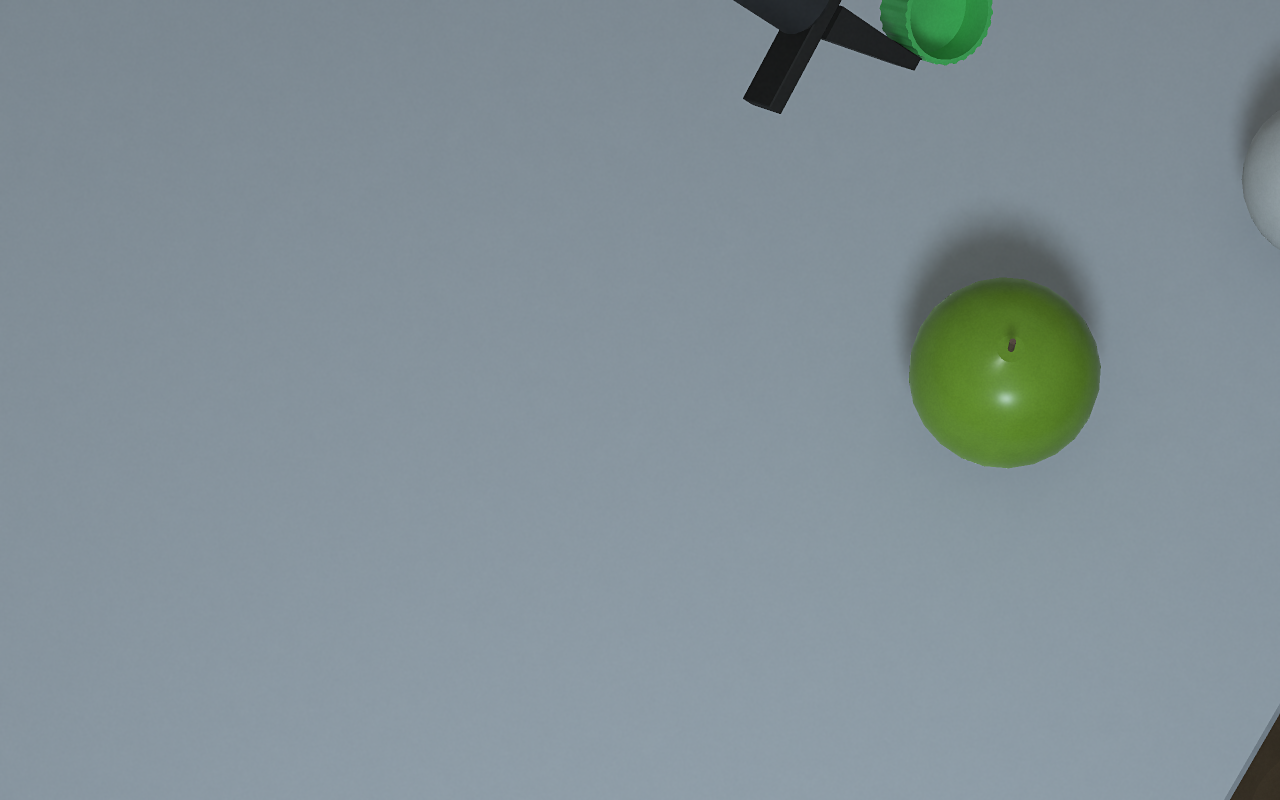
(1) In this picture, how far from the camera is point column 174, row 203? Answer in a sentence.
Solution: It's about 1.78 meters away.
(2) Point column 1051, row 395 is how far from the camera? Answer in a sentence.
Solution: Its depth is about 1.69 meters.
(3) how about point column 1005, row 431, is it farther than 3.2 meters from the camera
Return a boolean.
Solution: False
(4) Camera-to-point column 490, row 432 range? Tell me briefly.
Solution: About 1.75 meters from the camera.
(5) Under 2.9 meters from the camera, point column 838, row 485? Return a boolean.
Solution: True
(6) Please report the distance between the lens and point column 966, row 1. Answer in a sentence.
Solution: Its depth is about 1.66 meters.
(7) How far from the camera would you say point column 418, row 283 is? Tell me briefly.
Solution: Looks like 1.77 meters.
